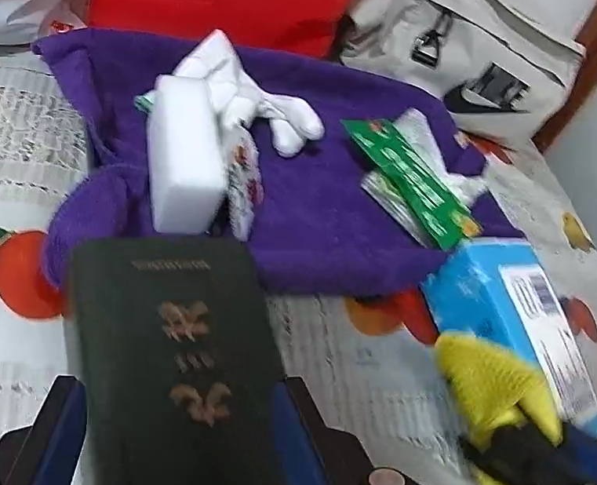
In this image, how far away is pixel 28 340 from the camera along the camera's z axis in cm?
19.6

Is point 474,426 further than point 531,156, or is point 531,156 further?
point 531,156

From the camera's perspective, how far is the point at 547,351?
272mm

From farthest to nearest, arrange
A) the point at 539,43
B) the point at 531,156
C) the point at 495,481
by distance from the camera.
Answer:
the point at 531,156, the point at 539,43, the point at 495,481

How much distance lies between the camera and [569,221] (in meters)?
0.56

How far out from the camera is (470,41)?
0.46 meters

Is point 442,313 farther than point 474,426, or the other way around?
point 442,313

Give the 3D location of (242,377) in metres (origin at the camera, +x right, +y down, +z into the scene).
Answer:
(-0.019, 0.049, 0.169)

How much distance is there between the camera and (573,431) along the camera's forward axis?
0.17m

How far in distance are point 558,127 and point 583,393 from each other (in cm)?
62.2

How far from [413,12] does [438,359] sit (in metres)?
0.38

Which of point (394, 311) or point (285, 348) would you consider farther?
point (394, 311)

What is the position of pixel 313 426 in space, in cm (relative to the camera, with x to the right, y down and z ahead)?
(0.4, 3.8, 9.6)

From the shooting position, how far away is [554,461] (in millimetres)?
153

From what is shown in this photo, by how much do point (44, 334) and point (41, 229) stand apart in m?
0.06

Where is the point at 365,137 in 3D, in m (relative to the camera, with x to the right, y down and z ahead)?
(0.054, -0.079, 0.362)

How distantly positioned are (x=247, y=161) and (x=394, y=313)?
137mm

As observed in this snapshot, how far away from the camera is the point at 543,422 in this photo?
0.549 feet

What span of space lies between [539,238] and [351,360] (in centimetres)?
32.8

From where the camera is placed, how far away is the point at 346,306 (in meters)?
0.30

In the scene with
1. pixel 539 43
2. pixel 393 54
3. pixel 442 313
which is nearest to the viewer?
pixel 442 313

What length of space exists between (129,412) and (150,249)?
6.8 cm

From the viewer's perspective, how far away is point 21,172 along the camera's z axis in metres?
0.25
